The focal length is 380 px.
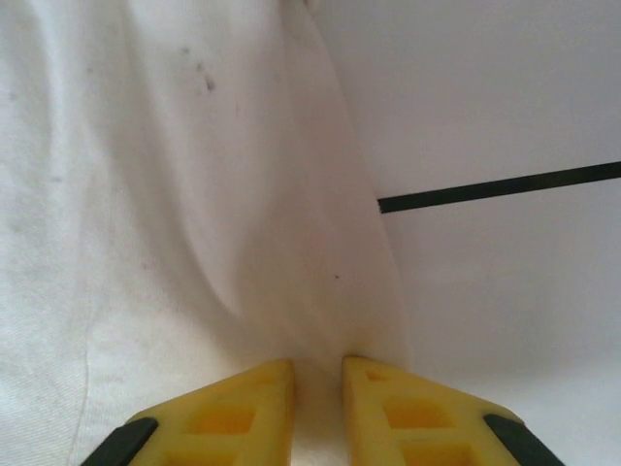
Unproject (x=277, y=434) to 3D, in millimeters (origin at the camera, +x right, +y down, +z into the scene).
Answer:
(-5, 33, 63)

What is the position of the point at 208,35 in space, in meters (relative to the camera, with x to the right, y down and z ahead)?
(-0.026, -0.052, 0.098)

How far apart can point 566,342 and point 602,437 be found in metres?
0.025

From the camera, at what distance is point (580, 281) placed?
95mm

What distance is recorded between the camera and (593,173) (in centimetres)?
9.4

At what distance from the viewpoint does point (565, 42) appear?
3.71 inches

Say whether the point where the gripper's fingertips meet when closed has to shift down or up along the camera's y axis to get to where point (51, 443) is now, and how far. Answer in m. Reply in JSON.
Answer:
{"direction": "down", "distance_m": 0.027}

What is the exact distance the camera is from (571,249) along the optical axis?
9.5cm

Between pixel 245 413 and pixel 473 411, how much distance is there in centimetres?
4.0

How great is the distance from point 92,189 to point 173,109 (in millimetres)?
32

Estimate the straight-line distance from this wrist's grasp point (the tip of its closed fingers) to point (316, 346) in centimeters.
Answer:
1.0

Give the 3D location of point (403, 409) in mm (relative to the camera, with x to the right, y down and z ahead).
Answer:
(17, 32, 70)

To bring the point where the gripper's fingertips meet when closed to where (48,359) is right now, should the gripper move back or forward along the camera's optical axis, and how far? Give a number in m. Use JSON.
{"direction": "forward", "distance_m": 0.019}

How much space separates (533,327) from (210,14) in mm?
114

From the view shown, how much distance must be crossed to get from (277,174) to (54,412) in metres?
0.097

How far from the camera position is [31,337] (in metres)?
0.111

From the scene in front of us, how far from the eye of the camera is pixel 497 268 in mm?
97

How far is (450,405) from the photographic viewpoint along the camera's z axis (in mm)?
67

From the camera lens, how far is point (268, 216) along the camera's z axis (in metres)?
0.102

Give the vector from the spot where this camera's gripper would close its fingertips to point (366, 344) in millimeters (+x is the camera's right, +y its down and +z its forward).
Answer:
(13, -6, 7)

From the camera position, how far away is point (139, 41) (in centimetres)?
10.0
